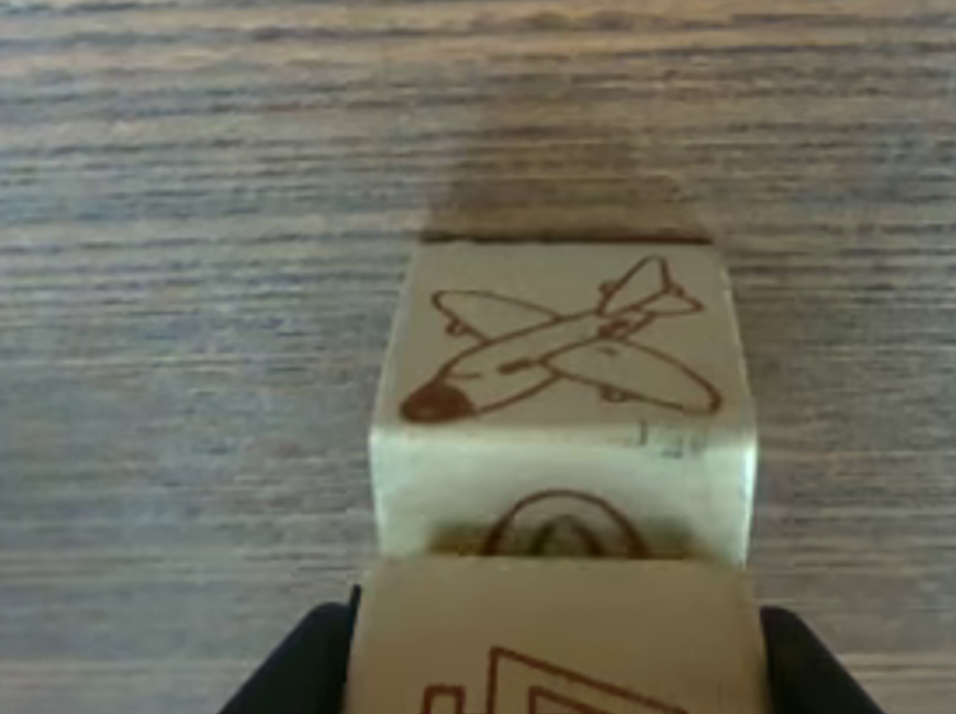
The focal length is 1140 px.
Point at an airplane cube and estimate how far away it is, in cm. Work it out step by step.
Pixel: (565, 425)
Edge pixels: (380, 396), (748, 404)
Apparent size = sqrt((748 - 380)^2 + (404 - 396)^2) = 368 px
Actual size: about 2.9 cm
Distance from the camera = focal length * actual size / apparent size = 1140 * 2.9 / 368 = 9.0 cm
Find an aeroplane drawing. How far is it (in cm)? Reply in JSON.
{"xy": [544, 348], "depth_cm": 9.7}
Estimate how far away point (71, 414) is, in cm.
12.5
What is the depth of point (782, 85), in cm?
10.4
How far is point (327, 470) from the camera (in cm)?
12.9
